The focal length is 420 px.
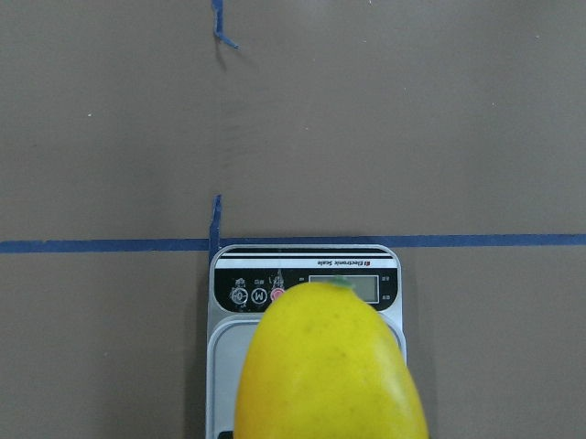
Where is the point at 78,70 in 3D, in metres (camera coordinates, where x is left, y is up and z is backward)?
(0.176, 0.124, -0.348)

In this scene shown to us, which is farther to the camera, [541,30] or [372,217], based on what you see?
[541,30]

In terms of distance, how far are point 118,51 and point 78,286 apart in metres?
0.195

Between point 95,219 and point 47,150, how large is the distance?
0.227 feet

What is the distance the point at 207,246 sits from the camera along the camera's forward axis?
343 millimetres

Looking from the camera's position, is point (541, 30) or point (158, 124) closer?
point (158, 124)

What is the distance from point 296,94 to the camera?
358 millimetres

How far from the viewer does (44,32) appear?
0.349 meters

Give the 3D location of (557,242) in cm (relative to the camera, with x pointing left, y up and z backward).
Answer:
(-22.6, -1.8, -36.3)

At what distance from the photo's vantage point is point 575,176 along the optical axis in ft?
1.209

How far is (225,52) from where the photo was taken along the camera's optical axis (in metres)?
0.357

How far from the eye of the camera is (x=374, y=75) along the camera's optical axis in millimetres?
364

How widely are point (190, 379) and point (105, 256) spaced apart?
0.118 m

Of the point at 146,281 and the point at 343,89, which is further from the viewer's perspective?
the point at 343,89

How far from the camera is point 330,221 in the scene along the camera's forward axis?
351 mm

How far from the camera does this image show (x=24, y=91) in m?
0.344

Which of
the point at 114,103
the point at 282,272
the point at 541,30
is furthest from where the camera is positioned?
the point at 541,30

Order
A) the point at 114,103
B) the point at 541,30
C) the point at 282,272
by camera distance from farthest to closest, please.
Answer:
the point at 541,30 → the point at 114,103 → the point at 282,272

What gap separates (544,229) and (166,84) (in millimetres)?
342

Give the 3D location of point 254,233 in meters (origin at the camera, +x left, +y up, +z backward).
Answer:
(0.032, -0.010, -0.346)

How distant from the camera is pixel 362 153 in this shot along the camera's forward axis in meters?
0.357

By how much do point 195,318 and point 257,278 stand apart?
6.3cm

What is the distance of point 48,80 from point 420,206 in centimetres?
32.3
